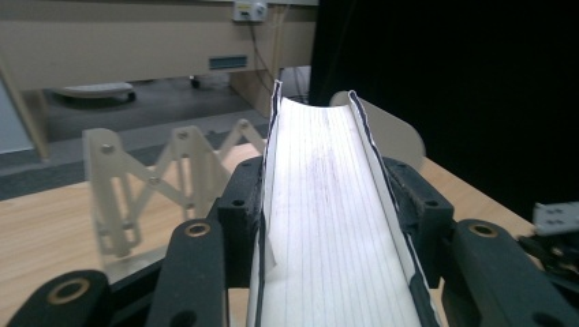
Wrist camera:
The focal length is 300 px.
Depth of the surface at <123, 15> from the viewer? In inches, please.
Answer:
47.6 in
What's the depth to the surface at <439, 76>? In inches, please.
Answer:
48.2 in
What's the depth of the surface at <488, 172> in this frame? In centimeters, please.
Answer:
113.8 cm
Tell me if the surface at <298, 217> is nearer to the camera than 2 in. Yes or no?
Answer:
No
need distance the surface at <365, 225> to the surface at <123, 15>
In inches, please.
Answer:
57.9 in
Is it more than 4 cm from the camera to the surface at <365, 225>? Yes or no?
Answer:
Yes
